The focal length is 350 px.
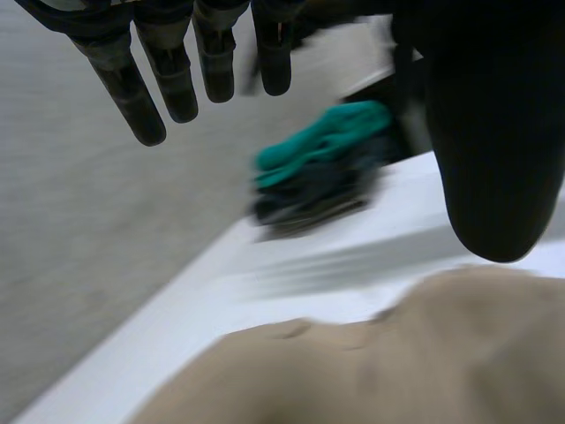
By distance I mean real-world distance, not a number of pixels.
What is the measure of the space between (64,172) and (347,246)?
0.540m

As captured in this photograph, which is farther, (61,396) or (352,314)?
(61,396)

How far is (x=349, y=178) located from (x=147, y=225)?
45.2 centimetres

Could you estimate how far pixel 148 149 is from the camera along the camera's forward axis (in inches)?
31.43

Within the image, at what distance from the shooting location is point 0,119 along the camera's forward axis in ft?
1.915

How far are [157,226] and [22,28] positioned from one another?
447 mm

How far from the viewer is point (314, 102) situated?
150.7cm

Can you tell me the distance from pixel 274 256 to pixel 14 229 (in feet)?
1.402

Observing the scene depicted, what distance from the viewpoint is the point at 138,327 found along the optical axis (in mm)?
591

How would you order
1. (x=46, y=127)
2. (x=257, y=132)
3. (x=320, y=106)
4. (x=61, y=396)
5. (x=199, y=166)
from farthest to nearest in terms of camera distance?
(x=320, y=106) > (x=257, y=132) > (x=199, y=166) > (x=46, y=127) > (x=61, y=396)

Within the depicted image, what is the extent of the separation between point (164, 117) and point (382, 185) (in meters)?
0.558

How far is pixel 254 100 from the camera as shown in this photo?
3.818 ft

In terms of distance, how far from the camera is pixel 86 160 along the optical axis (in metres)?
0.680

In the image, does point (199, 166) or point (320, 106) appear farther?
point (320, 106)

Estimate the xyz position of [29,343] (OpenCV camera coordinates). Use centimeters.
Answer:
(-40.2, 20.3, 54.4)

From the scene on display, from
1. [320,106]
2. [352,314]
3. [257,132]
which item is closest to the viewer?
[352,314]

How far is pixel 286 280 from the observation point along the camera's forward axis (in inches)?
18.24

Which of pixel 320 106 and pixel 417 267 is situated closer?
pixel 417 267

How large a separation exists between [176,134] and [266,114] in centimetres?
41.7

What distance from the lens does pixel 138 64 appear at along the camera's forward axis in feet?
2.710

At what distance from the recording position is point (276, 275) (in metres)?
0.496

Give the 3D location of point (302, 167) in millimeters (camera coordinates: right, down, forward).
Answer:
(31, -77, 558)

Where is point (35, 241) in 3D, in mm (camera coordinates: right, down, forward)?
(-419, 45, 581)
